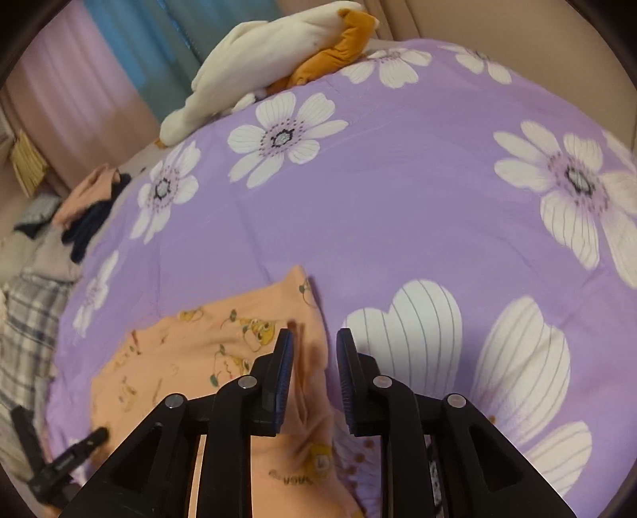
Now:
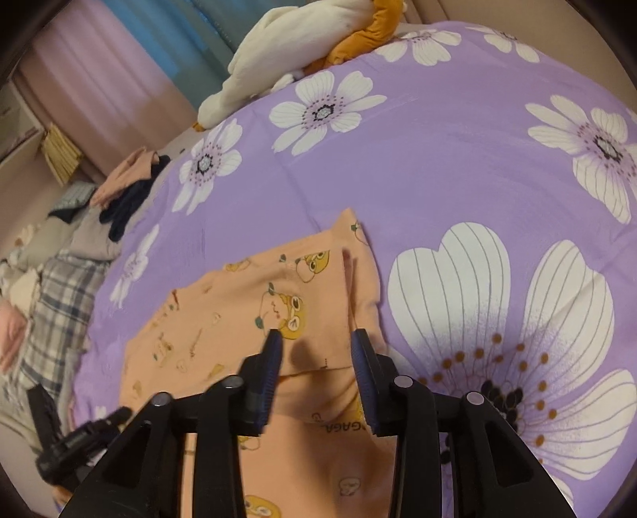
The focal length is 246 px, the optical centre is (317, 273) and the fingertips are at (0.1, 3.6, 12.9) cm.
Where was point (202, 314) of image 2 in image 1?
[160, 364]
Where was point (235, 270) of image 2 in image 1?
[189, 320]
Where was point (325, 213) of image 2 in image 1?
[276, 263]
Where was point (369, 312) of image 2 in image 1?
[317, 378]
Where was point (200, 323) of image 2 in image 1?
[159, 373]
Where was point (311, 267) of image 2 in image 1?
[258, 338]
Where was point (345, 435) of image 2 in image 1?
[301, 488]
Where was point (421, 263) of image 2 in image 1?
[370, 325]
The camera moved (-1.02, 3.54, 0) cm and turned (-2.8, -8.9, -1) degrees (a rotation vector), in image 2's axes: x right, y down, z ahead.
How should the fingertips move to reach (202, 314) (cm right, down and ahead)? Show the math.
Match in image 1: (160, 364)
Lens distortion: too large to triangulate
Estimated depth ≈ 21.7 cm
Right of the camera ≈ -11.2 cm
Down from the camera ≈ 3.9 cm
From the fingertips = (right, down, depth) - fingertips = (-11.2, 3.9, 21.7) - (0.1, 3.6, 12.9) = (-11.3, 0.3, 8.8) cm
Is that point where the fingertips would close? no
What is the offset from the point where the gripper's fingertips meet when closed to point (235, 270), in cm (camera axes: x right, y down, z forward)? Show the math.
Match in image 1: (189, 320)
Lens distortion: too large to triangulate
Estimated depth ≈ 22.9 cm
Right of the camera ≈ -8.0 cm
Down from the camera ≈ -0.4 cm
From the fingertips = (right, down, depth) - fingertips = (-8.0, -0.4, 22.9) - (0.1, 3.6, 12.9) = (-8.1, -4.0, 10.0) cm
Is that point where the fingertips would close? no
